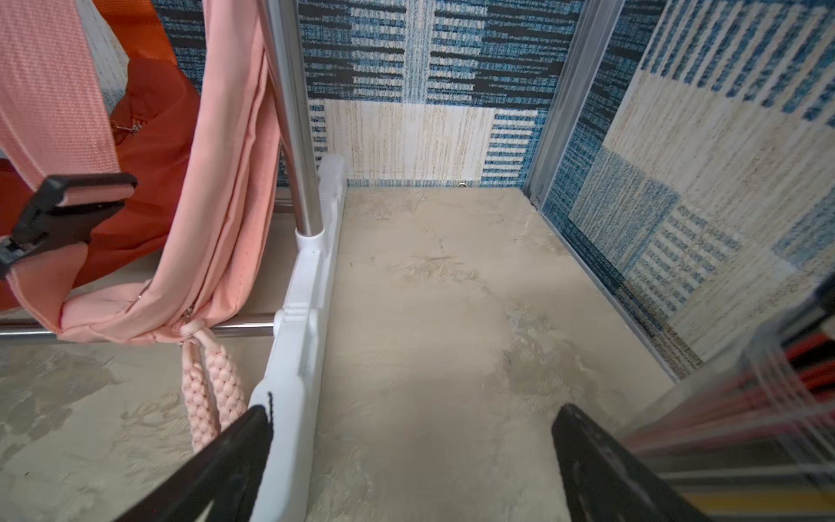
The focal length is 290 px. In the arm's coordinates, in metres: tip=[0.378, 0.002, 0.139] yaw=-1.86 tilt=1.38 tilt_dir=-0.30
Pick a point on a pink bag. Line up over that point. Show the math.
Pink bag: pixel (217, 180)
Going straight down, the gripper lands: below the picture
Error right in the picture ~ -0.120 m
Error up in the picture ~ 0.121 m
Picture right, in the arm's axes = (cos(yaw), sin(yaw)) = (cos(-1.86), sin(-1.86)) = (-0.285, -0.958)
Picture up, in the arm's axes = (-sin(yaw), cos(yaw)) = (0.958, -0.285)
Move = error right * picture right + error up * picture up = -0.120 * (-0.285, -0.958) + 0.121 * (0.958, -0.285) = (0.150, 0.080) m
Goal = tip + move = (0.378, 0.002) + (0.150, 0.080) = (0.528, 0.082) m
Length of the move = sqrt(0.150**2 + 0.080**2) = 0.170 m
Lined up before moving (within 0.02 m)? 0.170 >= 0.02, so no
